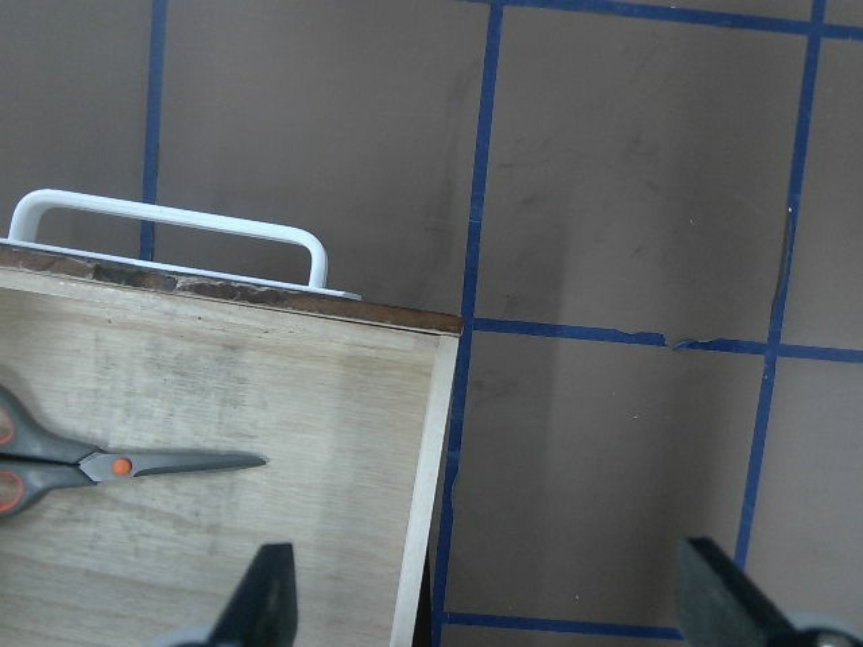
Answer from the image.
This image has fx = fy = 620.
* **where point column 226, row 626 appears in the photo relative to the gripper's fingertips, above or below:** below
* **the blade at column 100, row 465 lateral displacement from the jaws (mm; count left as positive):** +196
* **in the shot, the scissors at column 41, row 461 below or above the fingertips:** above
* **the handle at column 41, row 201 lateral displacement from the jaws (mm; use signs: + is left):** +219
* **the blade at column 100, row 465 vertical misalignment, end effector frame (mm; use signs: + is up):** -36
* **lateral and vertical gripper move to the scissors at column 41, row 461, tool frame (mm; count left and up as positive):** [+227, -33]
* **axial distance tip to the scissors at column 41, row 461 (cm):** 18
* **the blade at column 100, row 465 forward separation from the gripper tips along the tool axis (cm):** 18
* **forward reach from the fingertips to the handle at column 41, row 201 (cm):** 18
